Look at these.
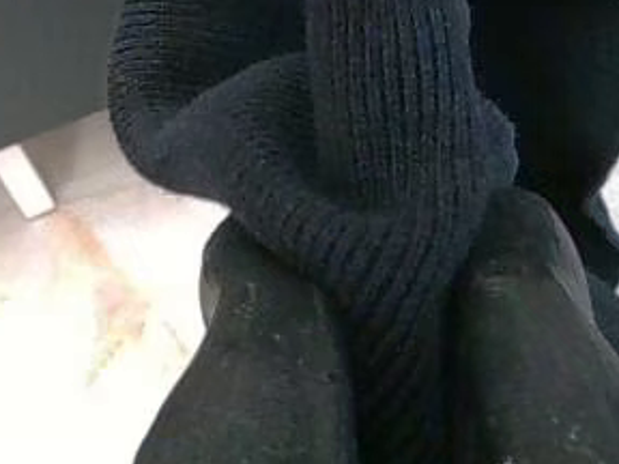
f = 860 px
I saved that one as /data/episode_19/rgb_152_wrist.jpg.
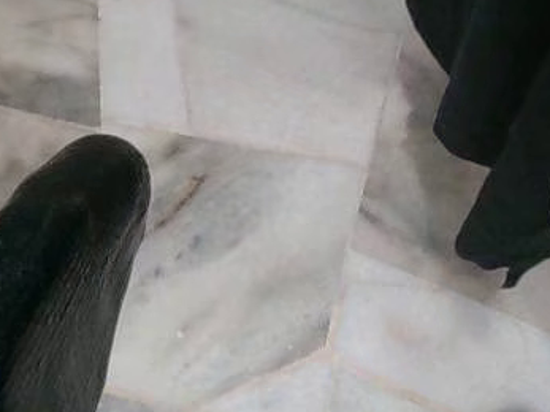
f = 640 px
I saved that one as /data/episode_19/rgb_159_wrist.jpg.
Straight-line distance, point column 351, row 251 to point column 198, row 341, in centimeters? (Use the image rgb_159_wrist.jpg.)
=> 19.1 centimeters.
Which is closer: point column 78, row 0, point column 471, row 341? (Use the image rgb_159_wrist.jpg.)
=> Point column 471, row 341.
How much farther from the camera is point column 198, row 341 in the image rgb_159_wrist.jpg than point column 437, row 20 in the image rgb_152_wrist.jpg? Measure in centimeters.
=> 63.2 centimeters.
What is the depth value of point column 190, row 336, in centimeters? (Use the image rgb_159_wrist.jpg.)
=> 70.9 centimeters.
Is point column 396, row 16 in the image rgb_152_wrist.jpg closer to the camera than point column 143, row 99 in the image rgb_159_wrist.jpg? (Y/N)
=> Y.
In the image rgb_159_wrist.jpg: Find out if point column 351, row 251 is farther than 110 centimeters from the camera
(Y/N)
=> N.
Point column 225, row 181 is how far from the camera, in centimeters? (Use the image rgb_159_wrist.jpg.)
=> 74.2 centimeters.
